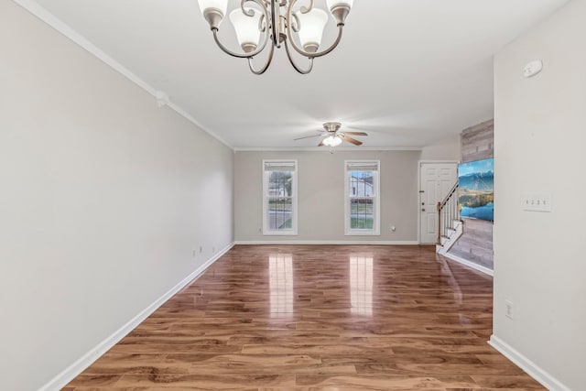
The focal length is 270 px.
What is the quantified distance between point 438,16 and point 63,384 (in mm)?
3536

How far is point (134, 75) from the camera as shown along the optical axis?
2611 millimetres

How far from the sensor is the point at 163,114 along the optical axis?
3.22 m

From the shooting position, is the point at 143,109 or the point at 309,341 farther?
the point at 143,109

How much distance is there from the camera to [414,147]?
22.0 ft

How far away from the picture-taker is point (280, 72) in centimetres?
255

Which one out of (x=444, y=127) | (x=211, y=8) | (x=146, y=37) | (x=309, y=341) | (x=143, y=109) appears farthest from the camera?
(x=444, y=127)

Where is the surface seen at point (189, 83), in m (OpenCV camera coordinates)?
(-1.09, -1.18, 2.83)

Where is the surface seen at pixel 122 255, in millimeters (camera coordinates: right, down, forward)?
(-1569, 555, 2461)

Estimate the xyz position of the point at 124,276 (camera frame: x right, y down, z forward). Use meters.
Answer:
(-1.56, 0.76, 2.49)

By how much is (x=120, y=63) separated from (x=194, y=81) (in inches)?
25.4

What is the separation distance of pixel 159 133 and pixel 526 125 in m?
3.48

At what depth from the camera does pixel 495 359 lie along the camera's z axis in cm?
211

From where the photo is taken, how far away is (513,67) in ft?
6.83

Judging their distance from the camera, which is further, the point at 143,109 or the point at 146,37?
the point at 143,109

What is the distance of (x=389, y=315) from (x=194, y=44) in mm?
3172

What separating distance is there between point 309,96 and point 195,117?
1.87 metres

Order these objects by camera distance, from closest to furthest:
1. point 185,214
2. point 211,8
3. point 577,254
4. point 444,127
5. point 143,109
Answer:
1. point 211,8
2. point 577,254
3. point 143,109
4. point 185,214
5. point 444,127

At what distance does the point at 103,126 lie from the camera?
7.29 feet

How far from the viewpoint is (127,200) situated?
2545mm

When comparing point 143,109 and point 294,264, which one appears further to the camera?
point 294,264

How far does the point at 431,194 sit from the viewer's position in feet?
22.3

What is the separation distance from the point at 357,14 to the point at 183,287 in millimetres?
3705
